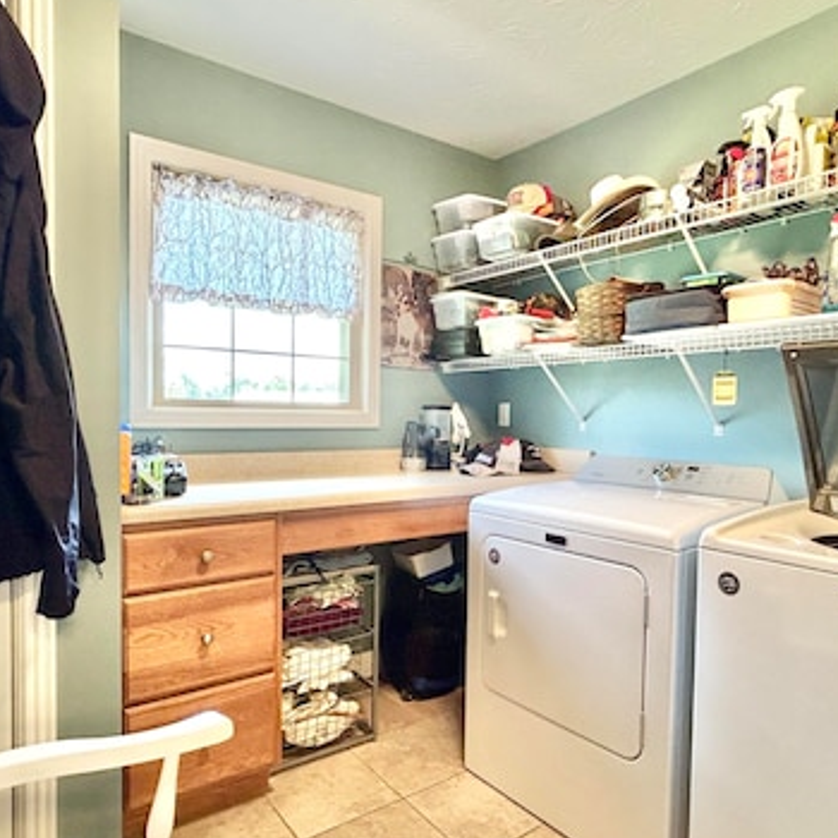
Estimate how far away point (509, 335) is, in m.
2.430
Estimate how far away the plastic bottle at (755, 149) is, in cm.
177.9
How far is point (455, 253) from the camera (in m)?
2.719
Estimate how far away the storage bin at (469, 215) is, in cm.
271.1
